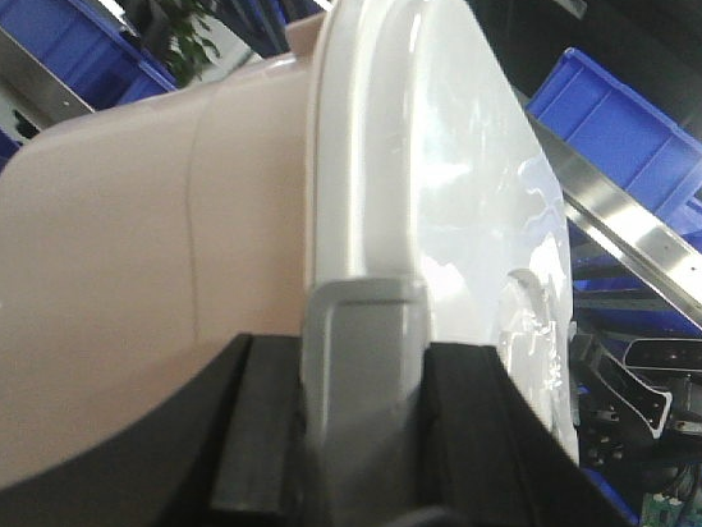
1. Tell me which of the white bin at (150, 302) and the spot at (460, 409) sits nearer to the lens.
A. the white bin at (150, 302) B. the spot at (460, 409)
B
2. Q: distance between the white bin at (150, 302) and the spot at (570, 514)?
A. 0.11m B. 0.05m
A
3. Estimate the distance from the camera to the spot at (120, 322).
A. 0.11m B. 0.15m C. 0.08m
B
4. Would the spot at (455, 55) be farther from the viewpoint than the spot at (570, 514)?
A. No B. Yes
B
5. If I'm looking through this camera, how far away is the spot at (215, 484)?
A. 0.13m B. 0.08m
B
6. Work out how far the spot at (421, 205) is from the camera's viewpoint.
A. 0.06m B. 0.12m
B
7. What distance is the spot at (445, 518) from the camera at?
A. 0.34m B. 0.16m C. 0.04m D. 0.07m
D
